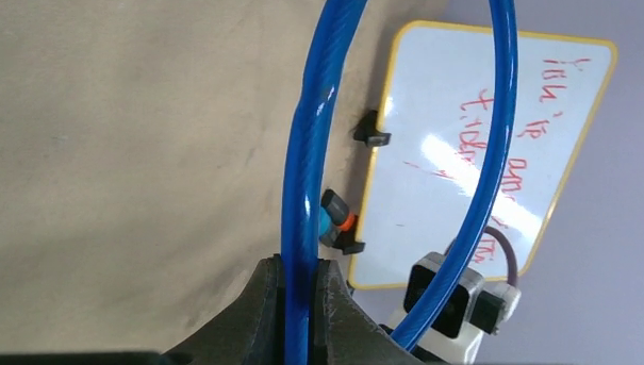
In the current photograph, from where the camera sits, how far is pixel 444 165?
1.793 feet

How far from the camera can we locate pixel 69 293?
217 mm

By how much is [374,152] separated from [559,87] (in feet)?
0.756

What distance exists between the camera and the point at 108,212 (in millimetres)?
220

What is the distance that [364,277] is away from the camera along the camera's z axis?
60.8 centimetres

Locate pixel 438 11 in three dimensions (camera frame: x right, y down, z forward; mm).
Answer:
(165, -243, 650)

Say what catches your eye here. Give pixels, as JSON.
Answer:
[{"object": "blue cable", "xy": [301, 251]}]

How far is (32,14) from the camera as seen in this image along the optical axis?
0.510 feet

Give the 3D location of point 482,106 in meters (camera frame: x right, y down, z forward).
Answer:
(0.183, -0.086, 0.518)

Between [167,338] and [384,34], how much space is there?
1.183 feet

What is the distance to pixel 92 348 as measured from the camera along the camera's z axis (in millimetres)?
245

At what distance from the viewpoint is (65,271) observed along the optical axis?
8.24 inches

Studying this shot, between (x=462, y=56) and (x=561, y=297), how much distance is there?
1.388 feet

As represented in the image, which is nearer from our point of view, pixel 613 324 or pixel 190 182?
pixel 190 182

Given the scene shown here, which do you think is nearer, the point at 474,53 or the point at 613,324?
the point at 474,53

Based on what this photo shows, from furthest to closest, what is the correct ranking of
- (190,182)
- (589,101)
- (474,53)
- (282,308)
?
(589,101), (474,53), (190,182), (282,308)

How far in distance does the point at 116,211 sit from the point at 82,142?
0.148 feet

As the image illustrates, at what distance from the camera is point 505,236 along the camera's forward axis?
624 mm
